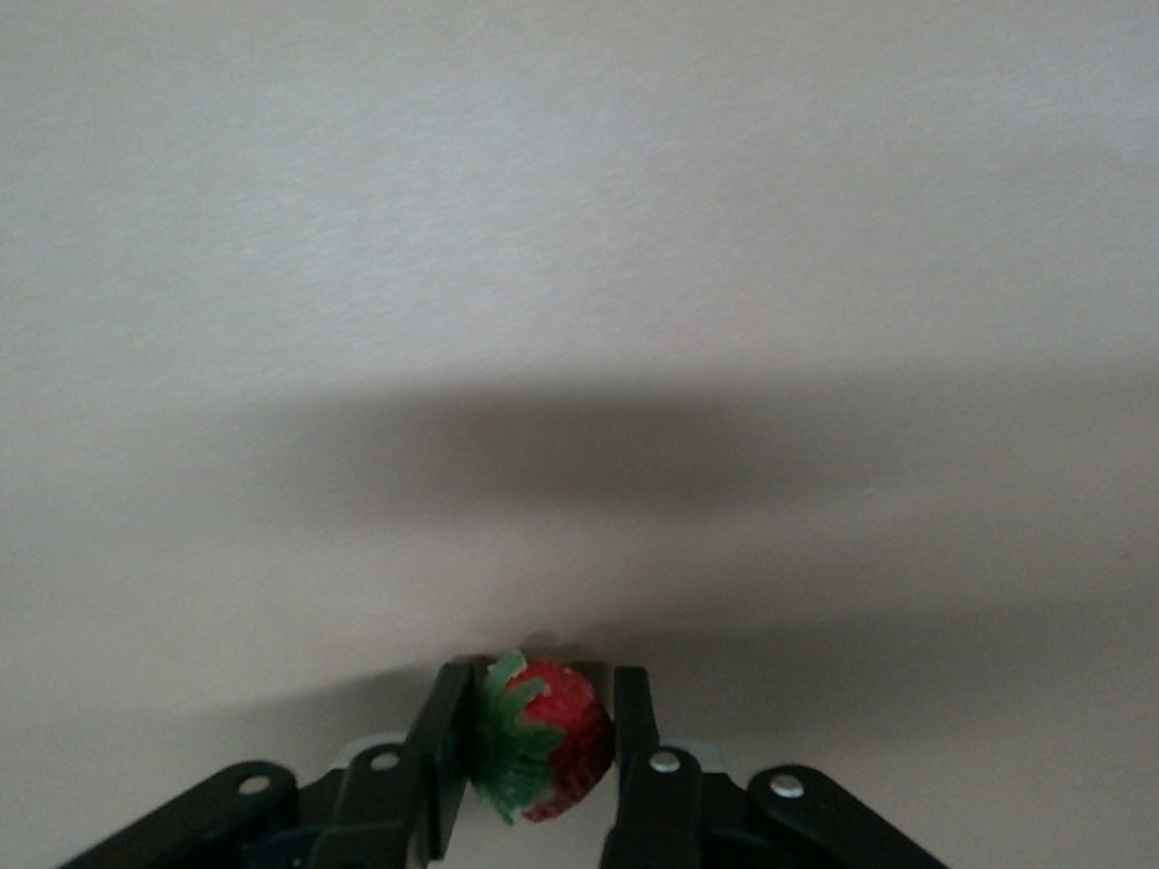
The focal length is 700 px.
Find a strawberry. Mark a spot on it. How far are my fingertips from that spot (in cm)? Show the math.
Where the fingertips would meet: at (541, 707), depth ≈ 16.4 cm
Strawberry: at (545, 737), depth ≈ 13.4 cm
Forward = object depth - fingertip depth = 13.4 - 16.4 = -3.0 cm
Right of the fingertips ≈ 0.3 cm
Down from the fingertips ≈ -0.6 cm
Straight-line distance = √(forward² + right² + down²) = √((-3.0)² + 0.3² + (-0.6)²) = 3.1 cm
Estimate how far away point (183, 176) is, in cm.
13.7
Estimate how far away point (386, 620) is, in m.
0.153
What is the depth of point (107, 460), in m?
0.144
